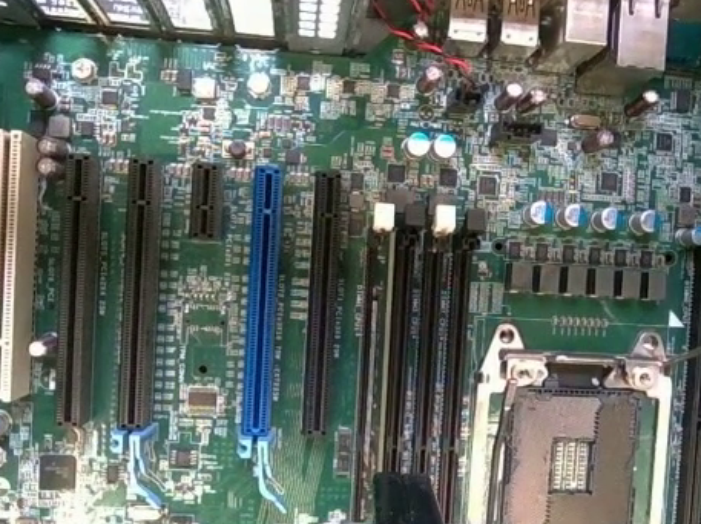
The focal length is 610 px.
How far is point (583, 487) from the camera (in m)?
0.223
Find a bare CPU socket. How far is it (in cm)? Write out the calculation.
Location: (571, 454)
Opposite edges: (507, 462), (632, 468)
Size in pixels = sqrt((632 - 507)^2 + (468 - 462)^2) = 125 px
Actual size ≈ 4.8 cm
Distance = focal length * actual size / size in pixels = 610 * 4.8 / 125 = 23.4 cm
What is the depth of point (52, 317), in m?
0.203
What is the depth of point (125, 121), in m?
0.204
